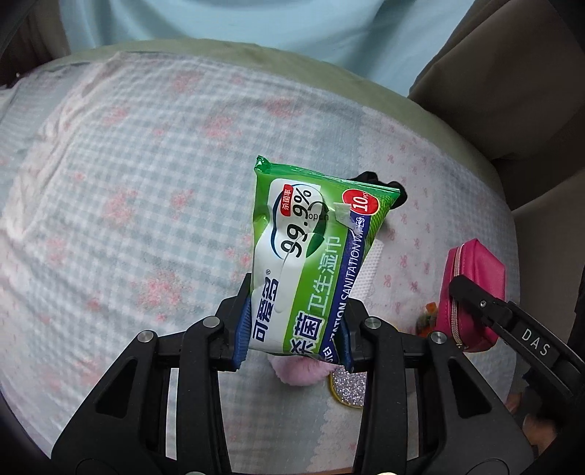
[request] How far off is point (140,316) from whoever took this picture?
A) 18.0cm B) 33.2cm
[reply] A) 18.0cm
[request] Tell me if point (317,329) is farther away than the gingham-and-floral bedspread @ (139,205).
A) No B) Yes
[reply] A) No
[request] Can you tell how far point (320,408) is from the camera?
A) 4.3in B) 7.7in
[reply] B) 7.7in
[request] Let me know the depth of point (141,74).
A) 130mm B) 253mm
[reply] B) 253mm
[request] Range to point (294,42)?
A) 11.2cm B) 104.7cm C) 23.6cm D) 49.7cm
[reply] D) 49.7cm
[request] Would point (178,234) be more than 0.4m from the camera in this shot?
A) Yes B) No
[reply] B) No
